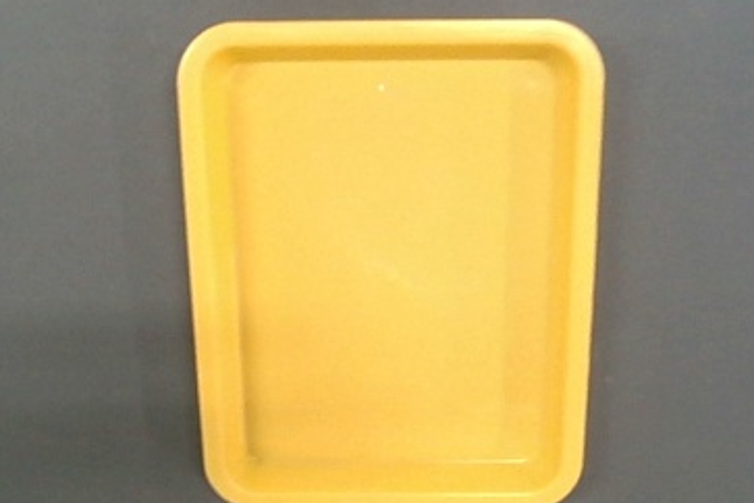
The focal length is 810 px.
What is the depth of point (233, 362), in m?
0.566
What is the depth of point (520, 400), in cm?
57.8
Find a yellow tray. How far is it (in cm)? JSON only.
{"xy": [391, 32], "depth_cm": 49.8}
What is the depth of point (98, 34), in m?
0.528
